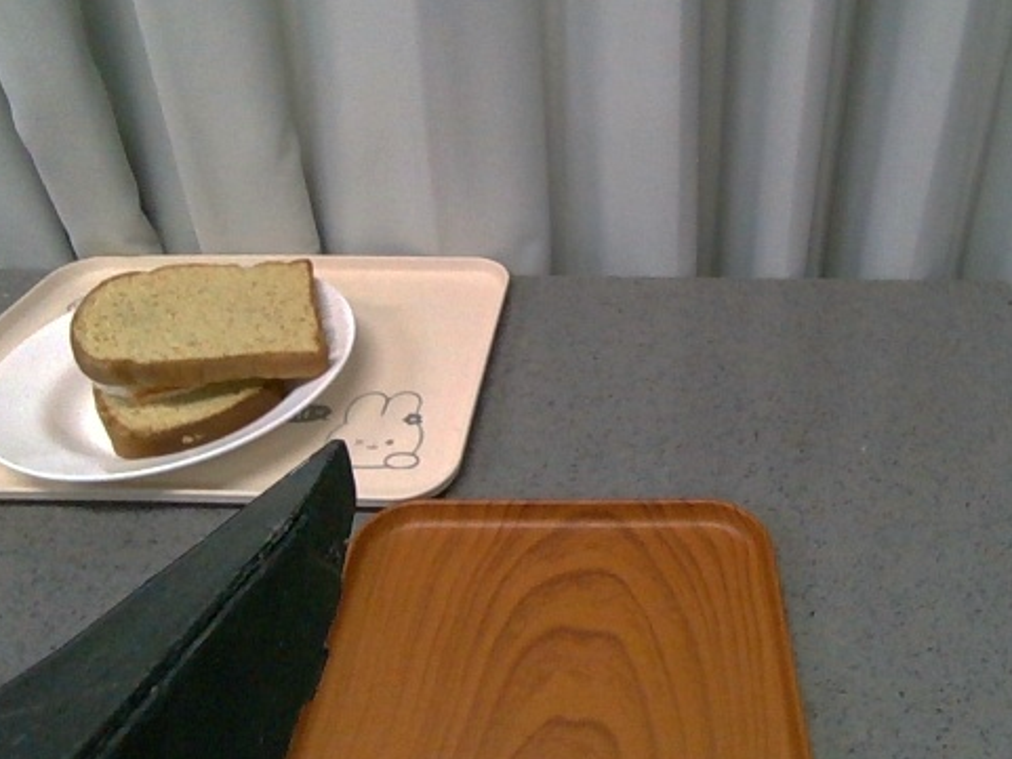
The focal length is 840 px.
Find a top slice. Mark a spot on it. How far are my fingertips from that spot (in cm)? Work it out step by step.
Where the fingertips would meet: at (678, 461), depth ≈ 10.0 cm
Top slice: at (188, 324), depth ≈ 49.8 cm
Forward = object depth − fingertip depth = 49.8 − 10.0 = 39.8 cm
Right of the fingertips ≈ -26.2 cm
Down from the fingertips ≈ 0.9 cm
Distance = √(forward² + right² + down²) = √(39.8² + (-26.2)² + 0.9²) = 47.7 cm
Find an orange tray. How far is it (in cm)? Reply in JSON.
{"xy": [512, 631], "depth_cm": 40.0}
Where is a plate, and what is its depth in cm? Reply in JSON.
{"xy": [34, 419], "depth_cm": 53.2}
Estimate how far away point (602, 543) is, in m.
0.446
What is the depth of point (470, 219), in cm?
67.2
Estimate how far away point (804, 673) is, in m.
0.382
